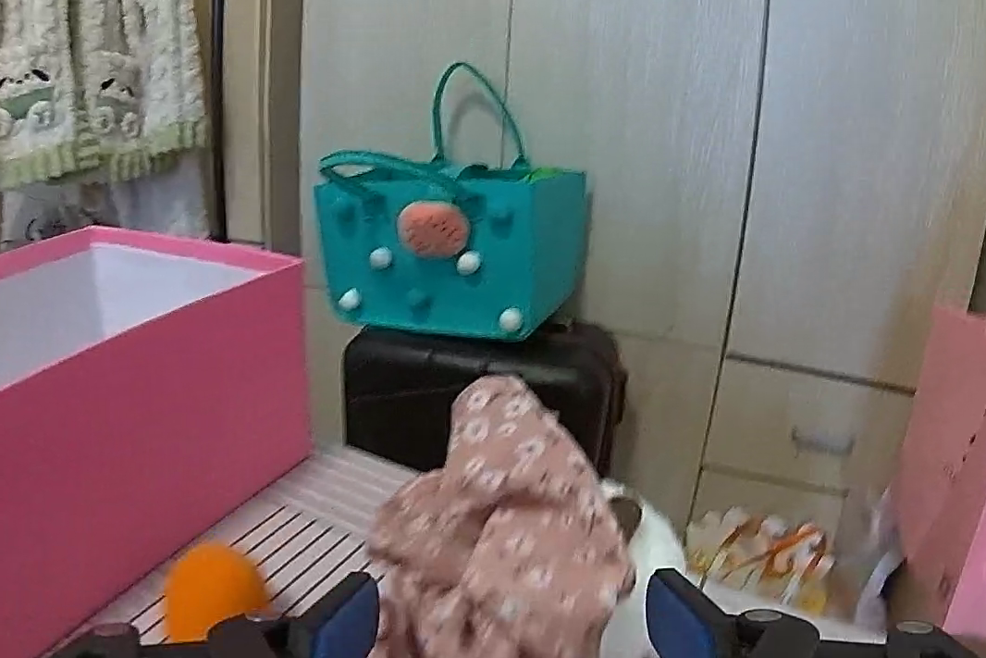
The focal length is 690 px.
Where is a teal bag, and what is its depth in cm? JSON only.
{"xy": [434, 248], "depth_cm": 79.7}
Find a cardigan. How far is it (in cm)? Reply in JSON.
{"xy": [64, 47], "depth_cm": 83.0}
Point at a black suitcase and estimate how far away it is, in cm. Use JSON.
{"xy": [403, 381], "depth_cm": 87.8}
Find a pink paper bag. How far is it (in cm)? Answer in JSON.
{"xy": [947, 519], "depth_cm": 56.3}
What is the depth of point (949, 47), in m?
0.67
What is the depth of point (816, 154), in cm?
79.9
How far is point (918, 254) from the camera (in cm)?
80.6
